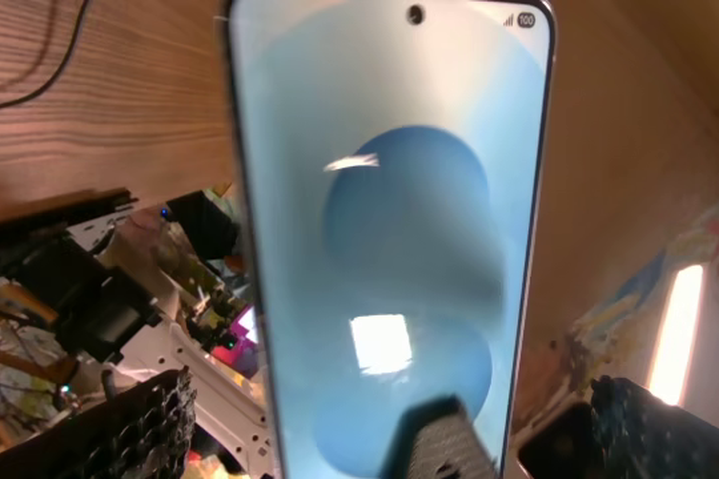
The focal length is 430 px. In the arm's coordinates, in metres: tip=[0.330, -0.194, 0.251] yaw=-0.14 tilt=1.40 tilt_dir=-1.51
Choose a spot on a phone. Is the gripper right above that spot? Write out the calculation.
Phone: pixel (390, 228)
Spot straight below the gripper: (327, 336)
Error right in the image ≈ 0.026 m
Error up in the image ≈ -0.005 m, ignoring height (the point only appears above the landing spot because of the viewpoint)
Image right, in the arm's axes = (cos(yaw), sin(yaw)) = (cos(-0.14), sin(-0.14)) = (0.990, -0.140)
Image up, in the arm's axes = (-sin(yaw), cos(yaw)) = (0.140, 0.990)
Move = error right × image right + error up × image up = 0.026 × (0.990, -0.140) + (-0.005) × (0.140, 0.990) = (0.025, -0.009) m
New position = tip + move = (0.330, -0.194) + (0.025, -0.009) = (0.355, -0.203) m
Length of the move = √(0.025² + (-0.009)²) = 0.027 m
Lined up (within 0.02 m)? 0.027 ≥ 0.02, so no
